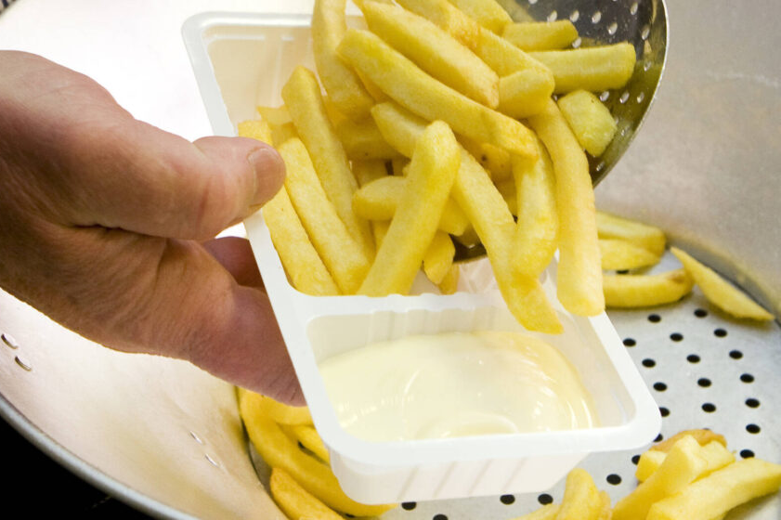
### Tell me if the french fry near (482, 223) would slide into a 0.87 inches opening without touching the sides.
yep

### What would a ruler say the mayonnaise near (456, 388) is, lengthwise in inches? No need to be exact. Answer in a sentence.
I'd say 3 inches.

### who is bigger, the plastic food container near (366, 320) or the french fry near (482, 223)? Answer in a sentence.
The plastic food container comes out bigger.

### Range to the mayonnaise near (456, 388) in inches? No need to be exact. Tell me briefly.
16 inches.

